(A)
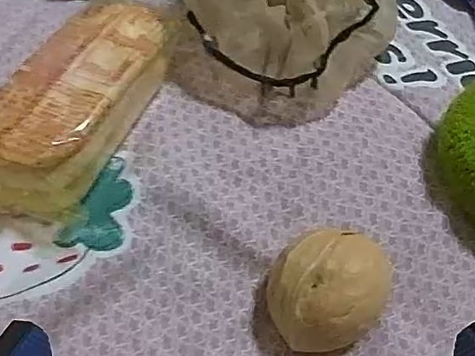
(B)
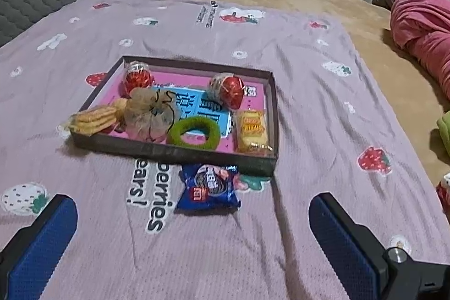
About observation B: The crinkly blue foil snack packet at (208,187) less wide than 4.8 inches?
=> yep
